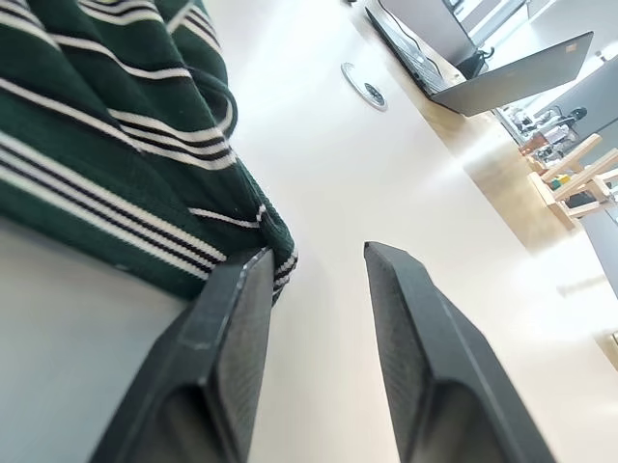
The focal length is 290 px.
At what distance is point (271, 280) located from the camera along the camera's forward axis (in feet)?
0.313

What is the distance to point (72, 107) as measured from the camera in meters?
0.073

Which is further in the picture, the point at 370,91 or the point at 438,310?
the point at 370,91

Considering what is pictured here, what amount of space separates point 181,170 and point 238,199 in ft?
0.061

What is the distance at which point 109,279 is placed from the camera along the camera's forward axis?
75 millimetres

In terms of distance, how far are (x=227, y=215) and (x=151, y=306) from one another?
0.034 metres

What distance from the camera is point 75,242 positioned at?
0.240 feet

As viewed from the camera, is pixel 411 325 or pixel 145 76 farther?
pixel 145 76

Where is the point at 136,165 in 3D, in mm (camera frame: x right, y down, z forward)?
(-48, -21, 79)

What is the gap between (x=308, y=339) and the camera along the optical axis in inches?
3.89

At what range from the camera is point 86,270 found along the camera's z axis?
0.240 ft

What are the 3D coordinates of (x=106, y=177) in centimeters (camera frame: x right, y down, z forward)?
(-5.3, -1.7, 7.5)

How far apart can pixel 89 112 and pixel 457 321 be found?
102 mm

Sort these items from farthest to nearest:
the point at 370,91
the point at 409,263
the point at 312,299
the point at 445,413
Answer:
1. the point at 370,91
2. the point at 312,299
3. the point at 409,263
4. the point at 445,413

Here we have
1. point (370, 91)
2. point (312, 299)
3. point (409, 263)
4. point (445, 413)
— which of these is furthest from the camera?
point (370, 91)

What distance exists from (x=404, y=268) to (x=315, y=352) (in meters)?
0.044

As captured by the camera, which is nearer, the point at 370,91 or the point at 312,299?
the point at 312,299

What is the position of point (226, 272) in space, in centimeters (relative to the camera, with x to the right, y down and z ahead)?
(-2.2, 0.8, 7.6)

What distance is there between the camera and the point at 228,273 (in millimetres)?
75

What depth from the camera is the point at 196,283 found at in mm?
86

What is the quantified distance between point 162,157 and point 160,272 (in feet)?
0.111

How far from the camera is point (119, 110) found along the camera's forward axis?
8.4 centimetres
